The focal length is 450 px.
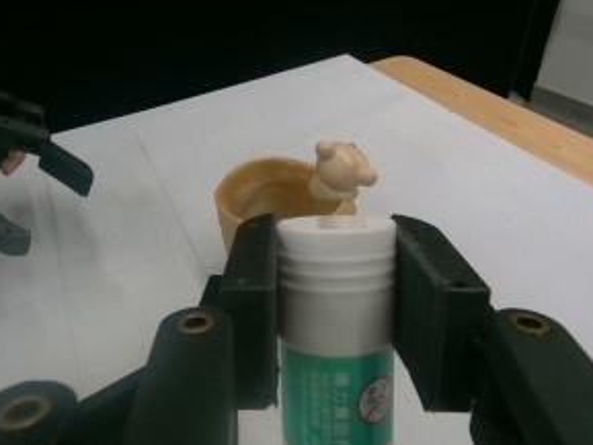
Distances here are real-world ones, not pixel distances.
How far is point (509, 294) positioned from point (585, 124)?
1606mm

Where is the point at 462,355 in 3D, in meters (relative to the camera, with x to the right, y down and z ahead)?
(0.027, 0.021, 0.071)

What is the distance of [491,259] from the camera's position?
30.2 centimetres

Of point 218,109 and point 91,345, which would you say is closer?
point 91,345

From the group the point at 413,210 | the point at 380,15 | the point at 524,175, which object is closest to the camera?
the point at 413,210

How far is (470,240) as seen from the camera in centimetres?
31.7

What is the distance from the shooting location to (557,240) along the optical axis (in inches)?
12.20

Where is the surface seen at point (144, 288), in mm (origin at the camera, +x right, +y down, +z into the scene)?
(-104, 45, 304)

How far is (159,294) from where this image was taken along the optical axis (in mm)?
299

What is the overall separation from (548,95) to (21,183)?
5.859 ft

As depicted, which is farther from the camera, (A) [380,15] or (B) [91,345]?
(A) [380,15]

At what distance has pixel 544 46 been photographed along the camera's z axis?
1.598m

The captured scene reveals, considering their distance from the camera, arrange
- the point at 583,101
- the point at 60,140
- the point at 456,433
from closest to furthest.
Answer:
the point at 456,433, the point at 60,140, the point at 583,101

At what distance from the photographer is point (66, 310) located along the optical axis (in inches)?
11.58

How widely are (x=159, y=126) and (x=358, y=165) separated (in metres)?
0.317

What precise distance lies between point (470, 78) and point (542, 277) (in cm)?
115.4

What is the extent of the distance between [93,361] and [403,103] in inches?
15.21

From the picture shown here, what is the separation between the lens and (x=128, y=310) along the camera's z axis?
0.291m

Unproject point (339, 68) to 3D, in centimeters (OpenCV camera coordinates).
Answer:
(5.4, -19.3, 56.2)

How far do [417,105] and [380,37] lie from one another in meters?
0.714

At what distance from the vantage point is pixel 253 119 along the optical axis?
0.475m

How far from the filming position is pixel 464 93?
527 mm

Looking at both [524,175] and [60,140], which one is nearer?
[524,175]
